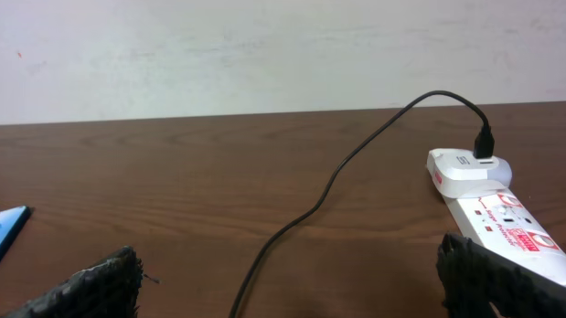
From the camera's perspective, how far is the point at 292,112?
2.051 feet

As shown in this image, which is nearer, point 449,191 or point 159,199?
point 449,191

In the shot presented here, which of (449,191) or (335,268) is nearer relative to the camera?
(335,268)

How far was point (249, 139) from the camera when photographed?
0.54 m

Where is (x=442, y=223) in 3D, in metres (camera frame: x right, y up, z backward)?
(0.173, -0.070, -0.323)

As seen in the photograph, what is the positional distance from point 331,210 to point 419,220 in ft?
0.32

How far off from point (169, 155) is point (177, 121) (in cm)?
15.1

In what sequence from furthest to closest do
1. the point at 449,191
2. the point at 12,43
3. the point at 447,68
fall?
the point at 12,43 > the point at 447,68 > the point at 449,191

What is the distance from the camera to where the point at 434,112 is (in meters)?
0.56

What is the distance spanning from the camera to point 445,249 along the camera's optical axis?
9.2 cm

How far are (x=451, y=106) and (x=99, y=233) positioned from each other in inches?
24.63

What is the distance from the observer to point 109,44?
603 mm

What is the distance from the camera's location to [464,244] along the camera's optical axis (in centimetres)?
8.3

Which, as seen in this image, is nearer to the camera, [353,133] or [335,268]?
[335,268]

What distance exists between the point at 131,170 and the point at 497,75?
0.67 meters

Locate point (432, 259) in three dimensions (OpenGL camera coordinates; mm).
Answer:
(143, -97, -285)

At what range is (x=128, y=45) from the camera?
1.962 ft

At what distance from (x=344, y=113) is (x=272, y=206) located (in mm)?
299

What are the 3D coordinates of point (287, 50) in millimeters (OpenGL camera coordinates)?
(9, 205, -561)

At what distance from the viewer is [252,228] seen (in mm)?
345

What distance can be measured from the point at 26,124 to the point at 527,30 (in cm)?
109.3

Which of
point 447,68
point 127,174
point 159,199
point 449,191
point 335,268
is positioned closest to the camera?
point 335,268

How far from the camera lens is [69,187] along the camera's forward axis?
1.516 ft
